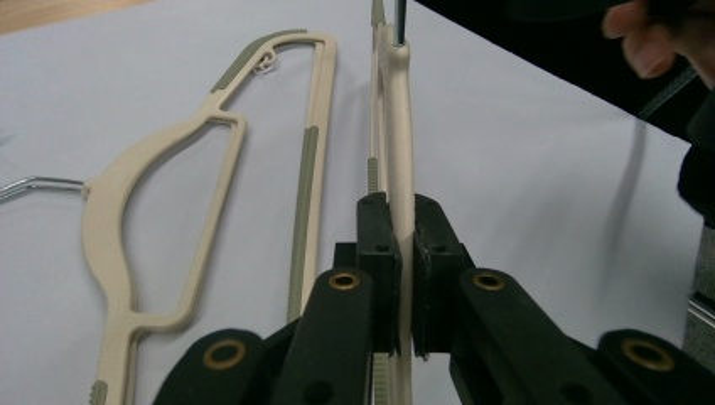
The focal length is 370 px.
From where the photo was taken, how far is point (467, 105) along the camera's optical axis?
0.33 m

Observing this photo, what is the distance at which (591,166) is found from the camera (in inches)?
12.28

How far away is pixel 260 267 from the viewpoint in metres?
0.20

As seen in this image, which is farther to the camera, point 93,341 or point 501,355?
point 93,341

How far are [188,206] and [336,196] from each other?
90mm

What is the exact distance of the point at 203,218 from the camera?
21.3cm

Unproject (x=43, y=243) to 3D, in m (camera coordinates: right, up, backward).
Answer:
(-0.162, -0.021, -0.187)

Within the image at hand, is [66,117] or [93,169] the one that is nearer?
[93,169]

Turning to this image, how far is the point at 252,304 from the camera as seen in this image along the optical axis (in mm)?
188

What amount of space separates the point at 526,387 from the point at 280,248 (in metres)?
0.18

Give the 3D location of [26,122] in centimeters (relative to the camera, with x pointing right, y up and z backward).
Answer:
(-21.2, 5.1, -23.2)

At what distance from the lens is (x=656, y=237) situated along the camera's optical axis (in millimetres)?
273

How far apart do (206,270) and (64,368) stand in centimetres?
6.9

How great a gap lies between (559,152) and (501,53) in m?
0.16

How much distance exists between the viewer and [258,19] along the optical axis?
1.182ft

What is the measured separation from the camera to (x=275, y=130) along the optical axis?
269 mm

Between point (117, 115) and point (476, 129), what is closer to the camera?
point (117, 115)

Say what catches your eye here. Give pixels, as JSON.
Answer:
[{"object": "cream hanger", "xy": [398, 152]}]
